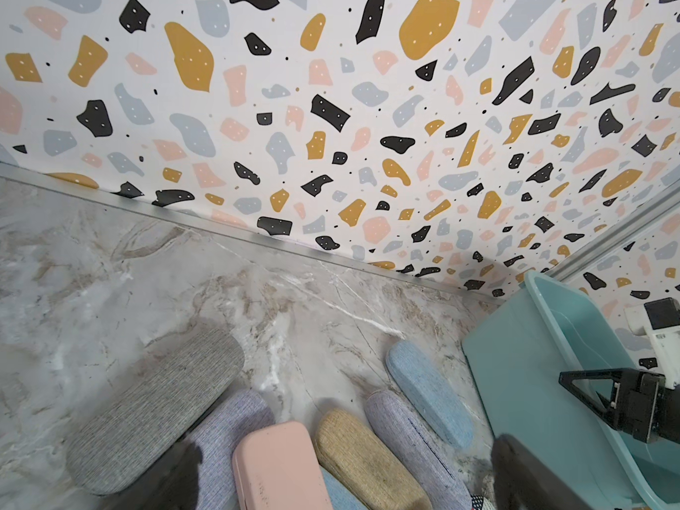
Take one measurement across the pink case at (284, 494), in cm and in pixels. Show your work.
Actual size ≈ 7.3 cm
Edges: (240, 507), (325, 483)
Size in the image = √((325 - 240)² + (507 - 483)²) = 88 px
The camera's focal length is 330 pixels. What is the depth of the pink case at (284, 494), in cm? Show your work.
Depth = focal length × actual size / size in the image = 330 × 7.3 / 88 = 27.4 cm
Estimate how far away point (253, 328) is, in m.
0.412
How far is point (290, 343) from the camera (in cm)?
42.8
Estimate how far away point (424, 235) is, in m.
0.617
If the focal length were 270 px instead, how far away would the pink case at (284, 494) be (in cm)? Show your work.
Depth = focal length × actual size / size in the image = 270 × 7.3 / 88 = 22.4 cm
